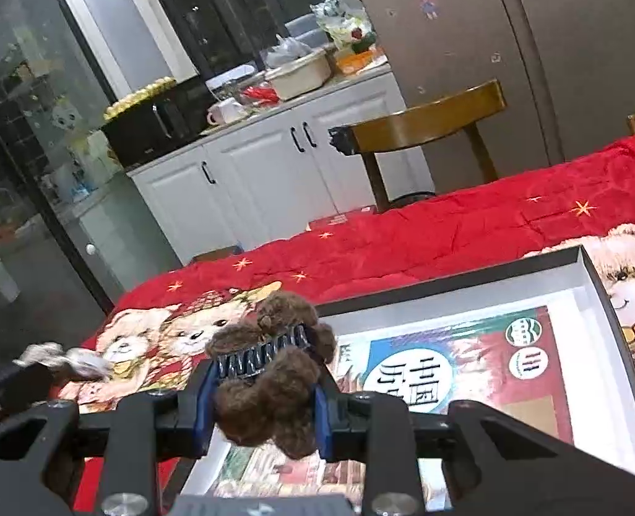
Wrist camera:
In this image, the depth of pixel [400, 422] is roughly 0.09 metres.
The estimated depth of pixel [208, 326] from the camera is 0.57 metres.
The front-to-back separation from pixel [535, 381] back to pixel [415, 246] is 0.23 metres.
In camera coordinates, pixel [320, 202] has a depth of 2.01 metres.
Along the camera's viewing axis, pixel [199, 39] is 2.21 metres out.
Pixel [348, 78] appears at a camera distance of 1.75 metres.
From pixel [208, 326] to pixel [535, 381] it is 0.40 metres.
